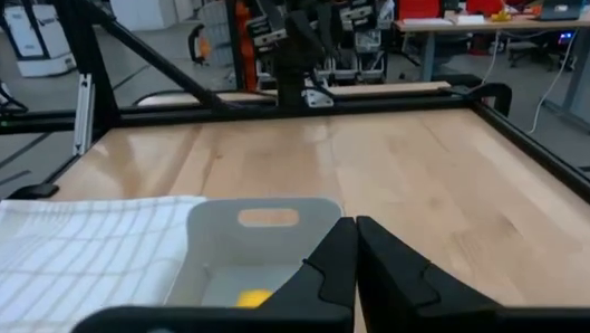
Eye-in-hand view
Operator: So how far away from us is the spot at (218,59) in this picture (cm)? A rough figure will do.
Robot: about 238 centimeters
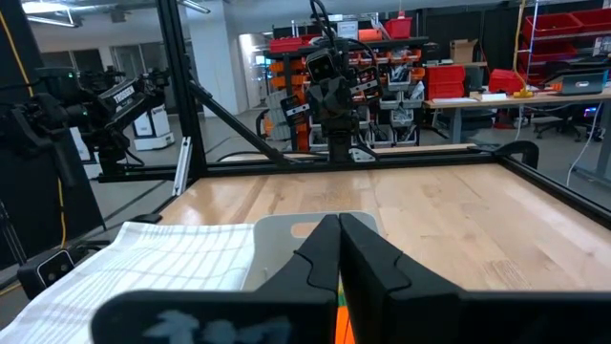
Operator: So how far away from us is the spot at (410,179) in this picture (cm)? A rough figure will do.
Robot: about 64 centimeters
